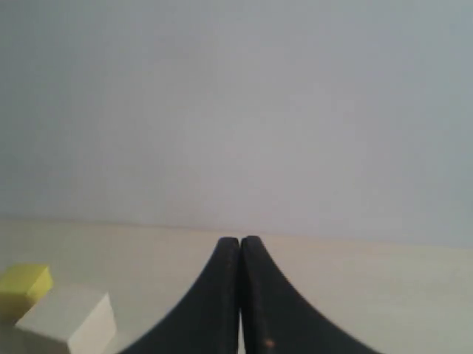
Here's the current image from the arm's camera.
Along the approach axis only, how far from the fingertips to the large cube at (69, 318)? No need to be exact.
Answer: 10 inches.
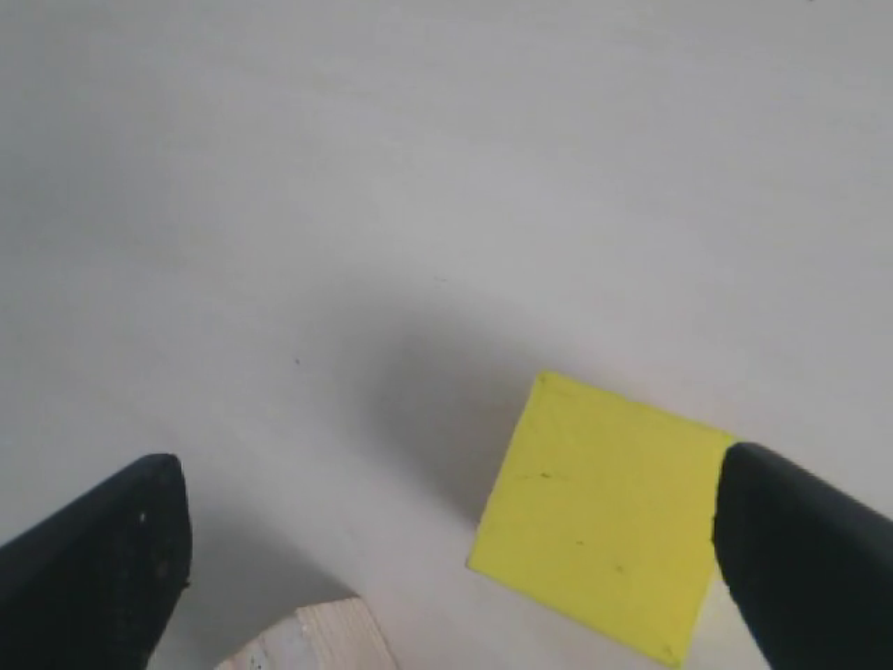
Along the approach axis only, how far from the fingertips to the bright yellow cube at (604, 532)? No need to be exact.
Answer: 2 inches.
